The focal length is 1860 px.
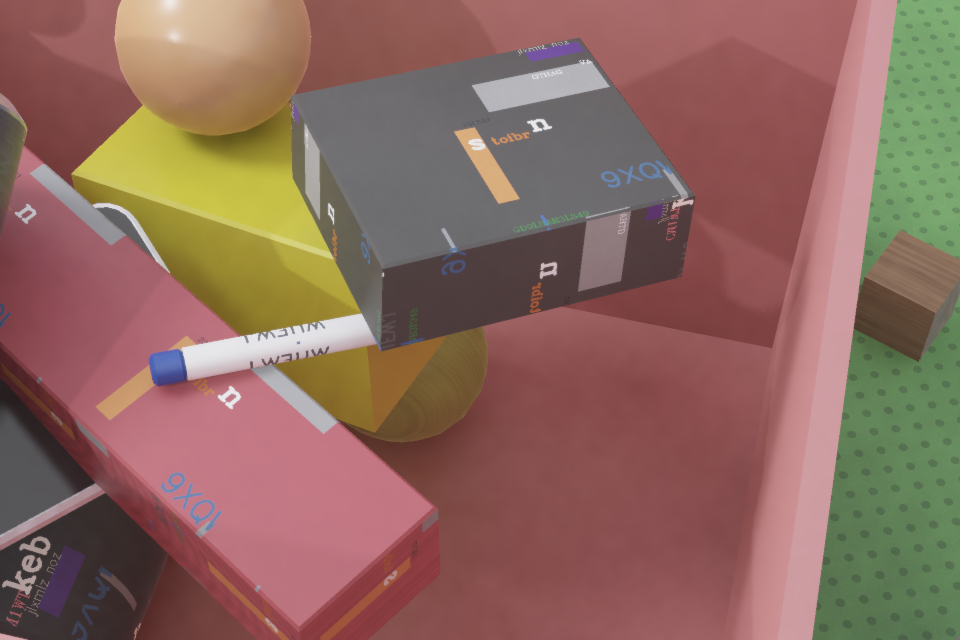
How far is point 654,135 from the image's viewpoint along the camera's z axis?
2.009 ft

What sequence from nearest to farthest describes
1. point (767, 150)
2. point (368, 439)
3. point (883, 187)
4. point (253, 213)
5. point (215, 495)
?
point (215, 495)
point (253, 213)
point (767, 150)
point (368, 439)
point (883, 187)

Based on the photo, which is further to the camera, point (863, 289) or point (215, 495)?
point (863, 289)

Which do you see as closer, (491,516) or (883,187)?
(491,516)

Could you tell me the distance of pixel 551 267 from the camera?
0.47 metres

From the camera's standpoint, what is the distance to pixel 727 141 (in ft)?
1.99

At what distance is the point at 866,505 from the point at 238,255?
0.24 m

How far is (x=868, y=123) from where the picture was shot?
445 millimetres

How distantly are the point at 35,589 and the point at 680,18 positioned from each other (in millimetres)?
258

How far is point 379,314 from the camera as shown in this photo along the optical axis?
461 mm

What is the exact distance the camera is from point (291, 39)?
0.53 m

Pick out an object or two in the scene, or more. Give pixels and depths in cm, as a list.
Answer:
- box [487,191]: 47.0 cm
- cube [908,295]: 66.5 cm

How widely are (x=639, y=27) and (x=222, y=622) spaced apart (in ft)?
0.76

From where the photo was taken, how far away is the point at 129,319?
484mm

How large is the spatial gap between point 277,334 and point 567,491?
0.19 m

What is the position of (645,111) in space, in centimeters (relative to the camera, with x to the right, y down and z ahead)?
(5.4, -6.8, 60.5)

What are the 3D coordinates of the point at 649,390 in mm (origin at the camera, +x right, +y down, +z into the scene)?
(61, 25, 665)

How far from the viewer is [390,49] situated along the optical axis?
2.002 ft
